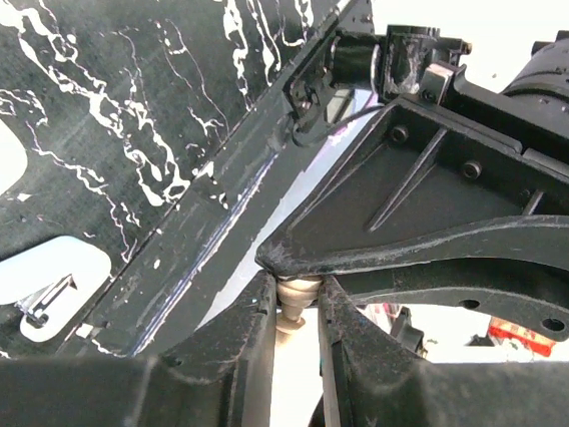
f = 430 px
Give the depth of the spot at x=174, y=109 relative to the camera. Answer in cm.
About 34.1 centimetres.

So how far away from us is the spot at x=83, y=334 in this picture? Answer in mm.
The depth is 325 millimetres.

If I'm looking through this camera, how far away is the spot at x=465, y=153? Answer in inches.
It's 5.9 inches away.

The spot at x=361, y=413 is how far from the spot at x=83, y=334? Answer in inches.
I get 12.8 inches.

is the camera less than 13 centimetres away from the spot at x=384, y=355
Yes.

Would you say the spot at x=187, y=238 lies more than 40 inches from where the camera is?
No.

